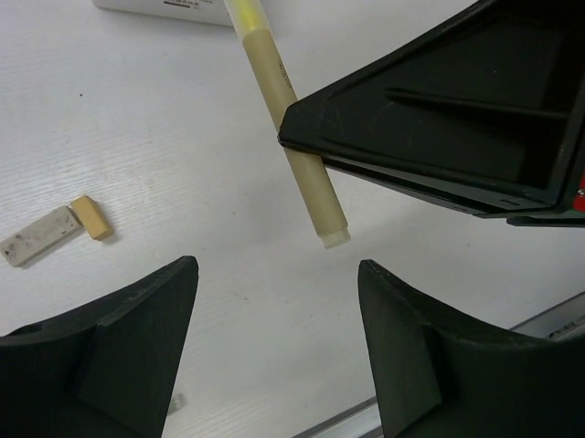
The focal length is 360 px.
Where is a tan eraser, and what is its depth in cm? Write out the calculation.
Pixel: (88, 212)
Opposite edges: (79, 198), (104, 238)
Size in pixels = √((104 − 79)² + (238 − 198)²) = 47 px
True size ≈ 3.5 cm
Distance = focal length × true size / size in pixels = 360 × 3.5 / 47 = 26.8 cm
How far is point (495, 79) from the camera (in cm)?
10.4
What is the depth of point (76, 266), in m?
0.275
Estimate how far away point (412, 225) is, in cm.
34.6
